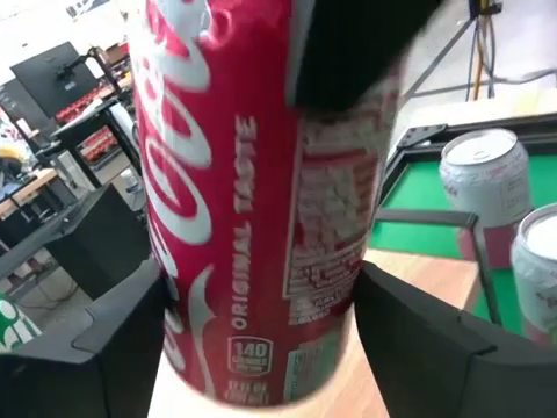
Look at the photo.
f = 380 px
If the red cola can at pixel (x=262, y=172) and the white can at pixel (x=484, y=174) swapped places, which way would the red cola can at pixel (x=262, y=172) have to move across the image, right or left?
right
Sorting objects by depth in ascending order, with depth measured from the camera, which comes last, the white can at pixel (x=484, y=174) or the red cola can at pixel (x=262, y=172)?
the white can
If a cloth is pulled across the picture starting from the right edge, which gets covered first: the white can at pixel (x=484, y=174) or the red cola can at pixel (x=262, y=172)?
the white can
